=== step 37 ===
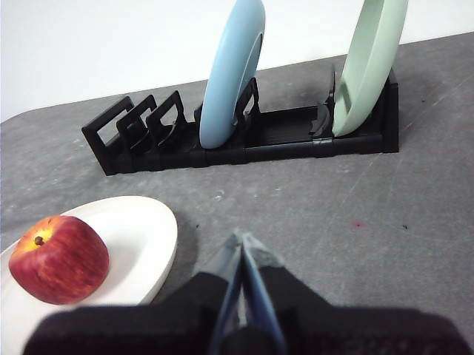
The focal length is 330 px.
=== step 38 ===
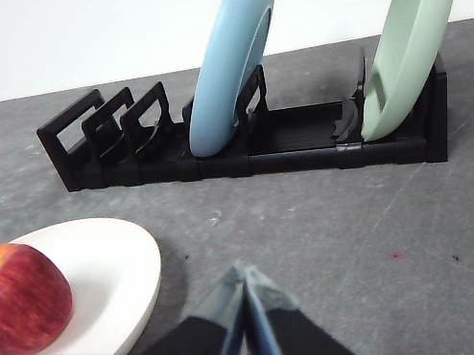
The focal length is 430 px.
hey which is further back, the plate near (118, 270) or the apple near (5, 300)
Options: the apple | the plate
the plate

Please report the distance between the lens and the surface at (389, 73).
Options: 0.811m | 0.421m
0.421m

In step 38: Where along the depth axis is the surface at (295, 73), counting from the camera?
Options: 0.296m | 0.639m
0.639m

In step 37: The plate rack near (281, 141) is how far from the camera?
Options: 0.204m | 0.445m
0.445m

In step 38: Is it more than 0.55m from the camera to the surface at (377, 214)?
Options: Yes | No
No

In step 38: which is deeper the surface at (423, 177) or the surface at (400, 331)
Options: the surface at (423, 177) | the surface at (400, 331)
the surface at (423, 177)

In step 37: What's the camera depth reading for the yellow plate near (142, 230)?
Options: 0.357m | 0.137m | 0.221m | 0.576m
0.357m

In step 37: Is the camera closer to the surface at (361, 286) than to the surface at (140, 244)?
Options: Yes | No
Yes

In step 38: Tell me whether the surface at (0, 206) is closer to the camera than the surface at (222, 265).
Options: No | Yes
No

